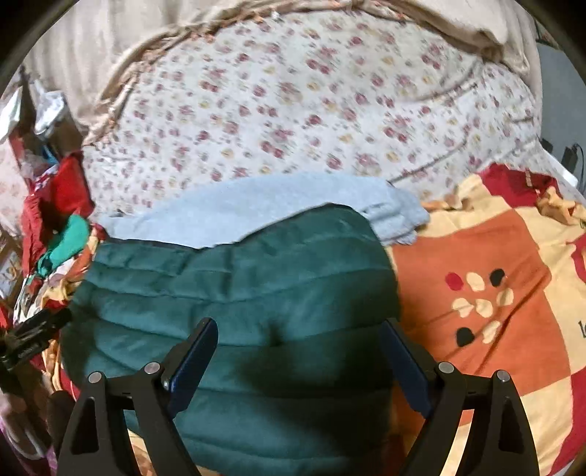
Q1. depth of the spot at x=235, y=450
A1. 10.8 cm or so.

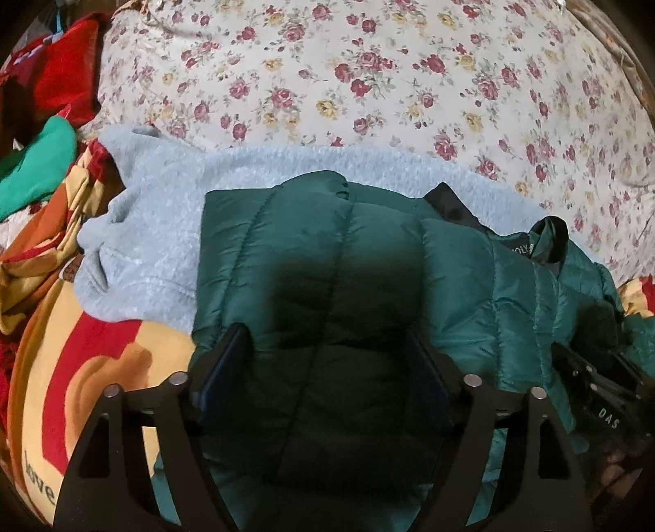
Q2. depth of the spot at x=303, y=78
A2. 23.9 cm or so.

